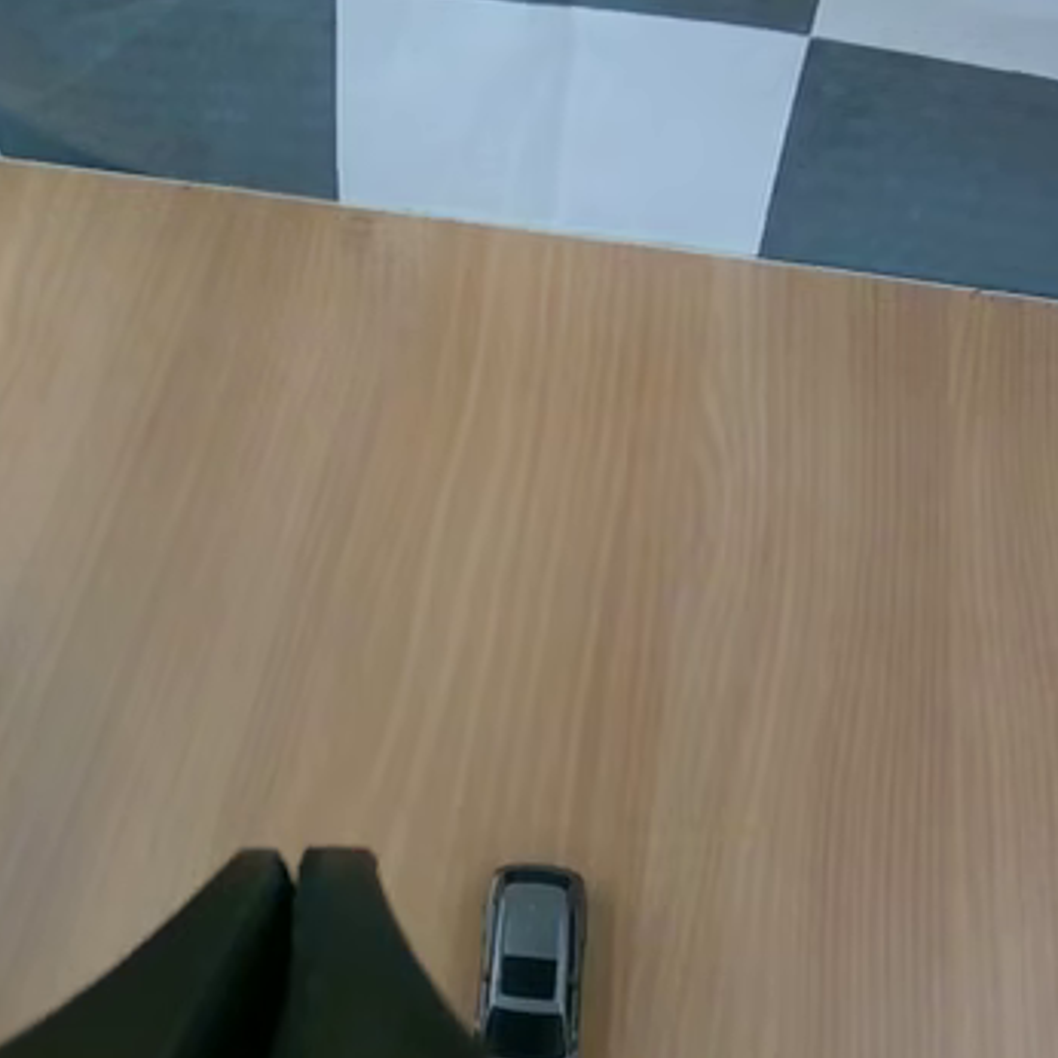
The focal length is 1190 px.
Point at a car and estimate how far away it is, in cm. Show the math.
Pixel: (536, 903)
Opposite edges: (482, 986), (580, 992)
Span in the image = √((580 - 482)² + (992 - 986)²) = 98 px
Real span ≈ 2.4 cm
Distance = focal length × real span / span in the image = 1190 × 2.4 / 98 = 29.1 cm
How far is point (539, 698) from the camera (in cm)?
35.1
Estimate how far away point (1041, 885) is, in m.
0.322
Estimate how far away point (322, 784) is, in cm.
34.0
